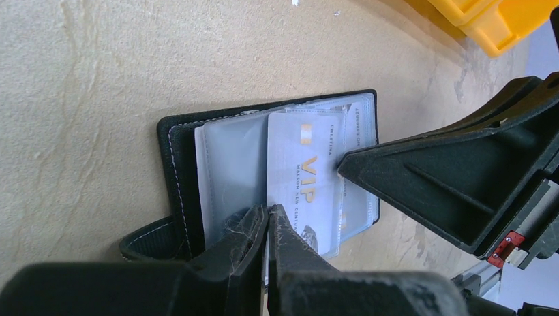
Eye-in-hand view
Prompt: What's the camera-distance offset of the spot at <479, 12> beyond the spot at <197, 95>? Round it.
Response: 10 centimetres

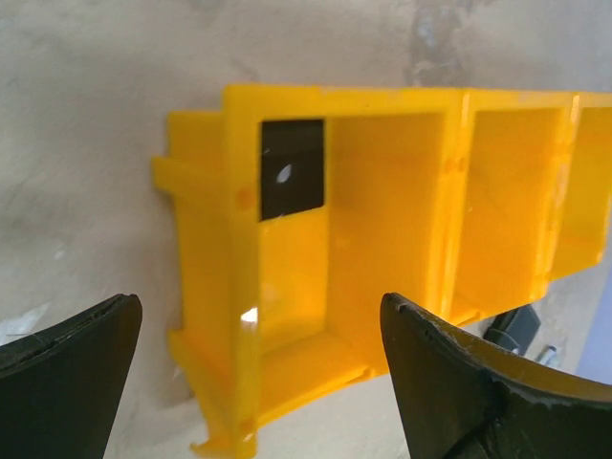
Prompt: What's the camera-distance offset of the spot at <500, 238> beyond the spot at <449, 365>? Round it.
Response: 22 centimetres

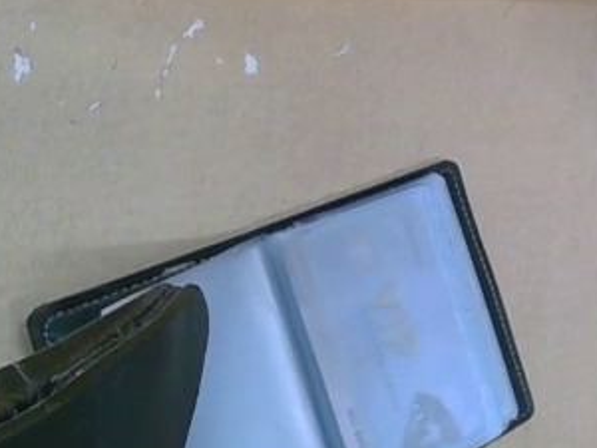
Prompt: What's the camera-distance offset of the spot at <178, 154> beyond the spot at <20, 409>? Round it.
Response: 18 centimetres

